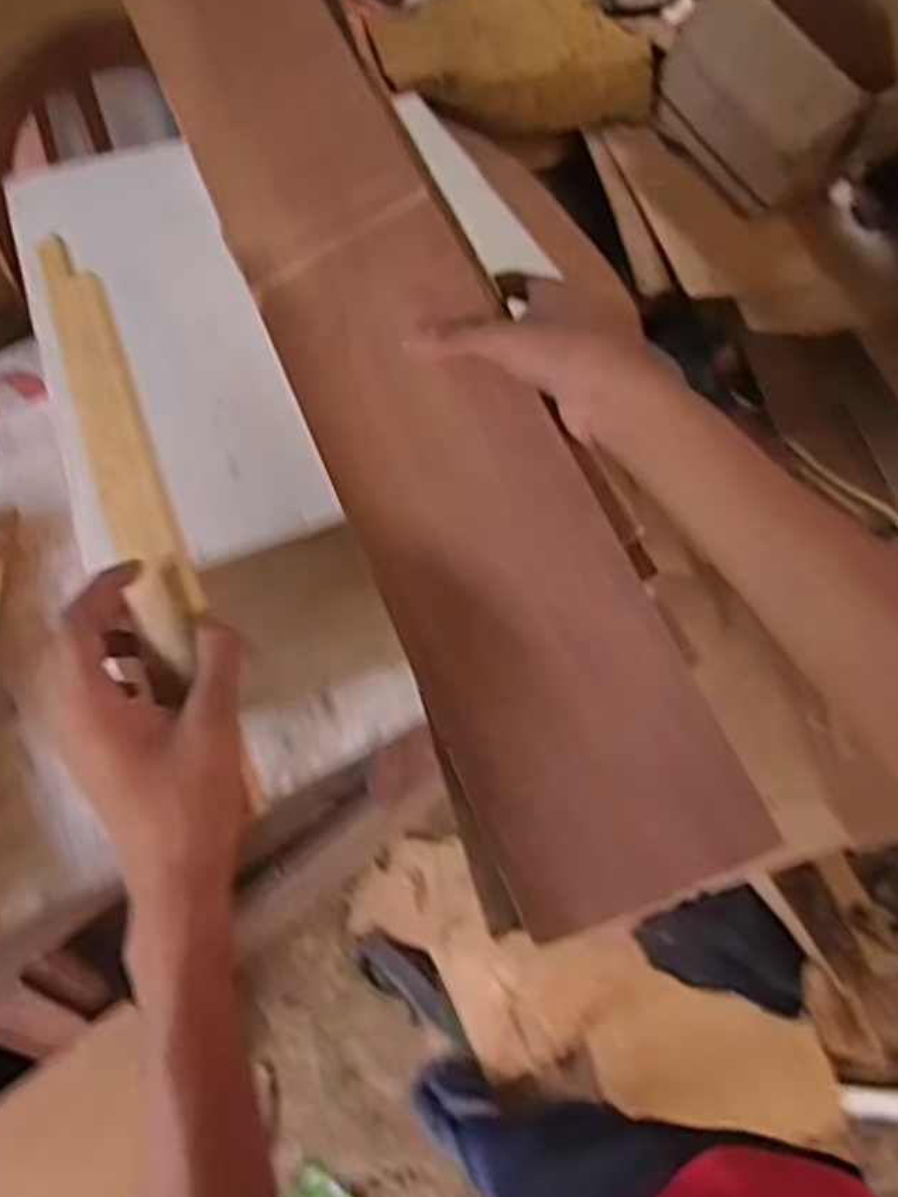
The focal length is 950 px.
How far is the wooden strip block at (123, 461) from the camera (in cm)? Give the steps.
Edges: (50, 237), (190, 680)
True size ≈ 24.1 cm
Apparent size = √((190 - 50)² + (680 - 237)²) = 465 px
Depth = focal length · true size / apparent size = 950 · 24.1 / 465 = 49.2 cm
